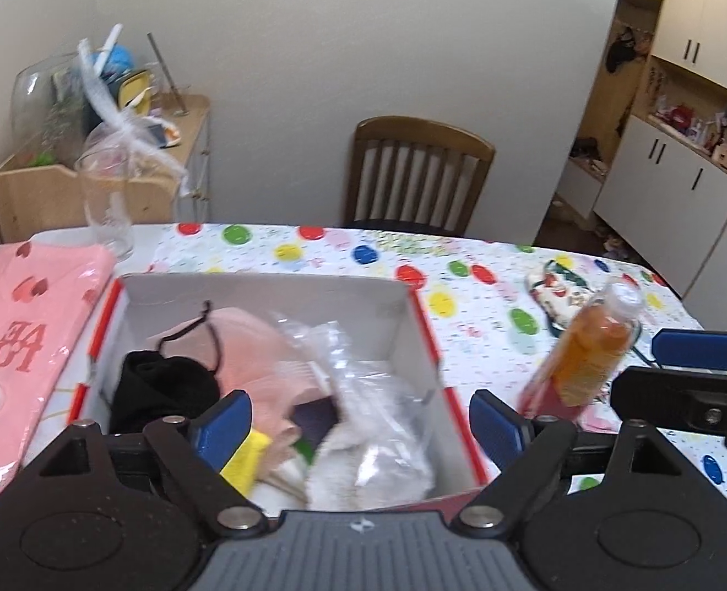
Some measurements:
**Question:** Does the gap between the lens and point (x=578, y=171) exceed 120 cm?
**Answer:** yes

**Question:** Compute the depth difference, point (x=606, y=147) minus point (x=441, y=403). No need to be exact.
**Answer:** Point (x=606, y=147) sits 240 cm further back.

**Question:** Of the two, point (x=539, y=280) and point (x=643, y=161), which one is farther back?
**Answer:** Looks like point (x=643, y=161).

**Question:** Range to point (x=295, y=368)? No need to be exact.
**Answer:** 33 cm or so.

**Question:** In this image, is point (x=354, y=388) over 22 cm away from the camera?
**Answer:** yes

